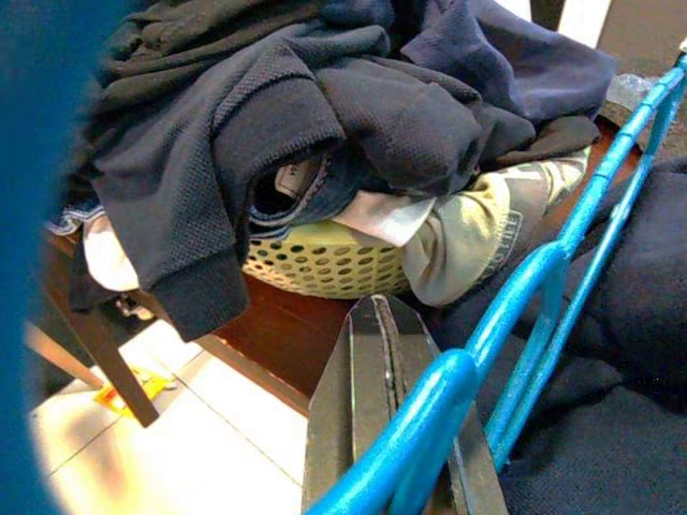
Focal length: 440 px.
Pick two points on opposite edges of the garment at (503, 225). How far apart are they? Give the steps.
Physical size ≈ 3.9 cm
Opposite edges: (475, 183), (522, 252)
Size in pixels = √((522 − 475)² + (252 − 183)²) = 83 px
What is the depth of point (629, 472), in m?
0.141
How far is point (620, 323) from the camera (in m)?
0.164
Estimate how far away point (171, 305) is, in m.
0.129
